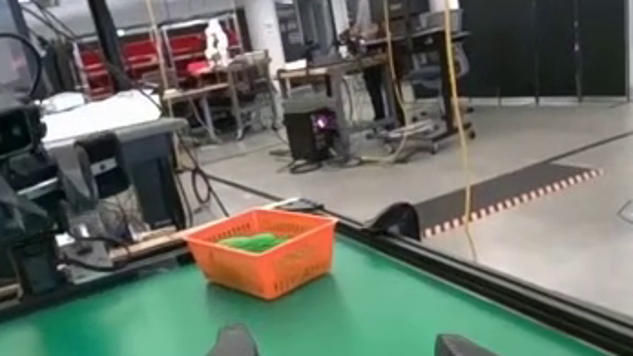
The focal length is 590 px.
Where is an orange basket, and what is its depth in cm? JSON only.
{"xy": [265, 274], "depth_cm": 59.7}
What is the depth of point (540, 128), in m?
5.098
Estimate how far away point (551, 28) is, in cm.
548.3
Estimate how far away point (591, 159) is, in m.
3.992
